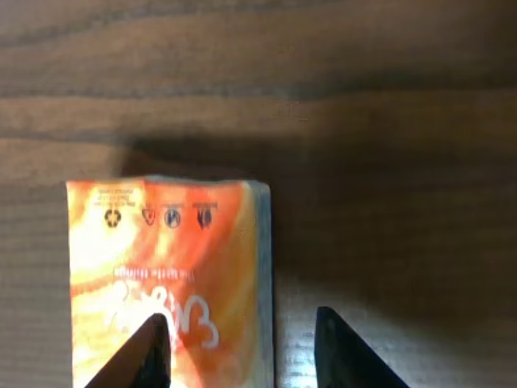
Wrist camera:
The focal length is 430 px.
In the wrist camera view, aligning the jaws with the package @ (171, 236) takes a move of 1 centimetre left and 2 centimetres up.
